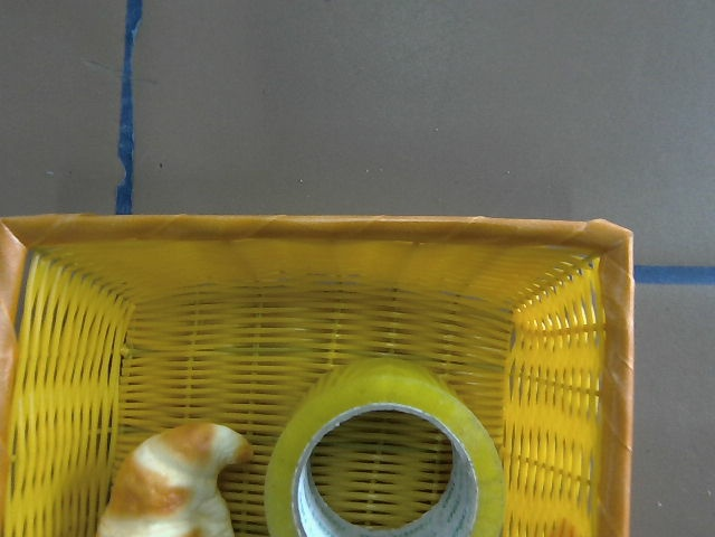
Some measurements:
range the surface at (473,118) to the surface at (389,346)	5 in
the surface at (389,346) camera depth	11 in
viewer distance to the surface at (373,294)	11 in
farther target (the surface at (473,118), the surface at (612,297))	The surface at (473,118)
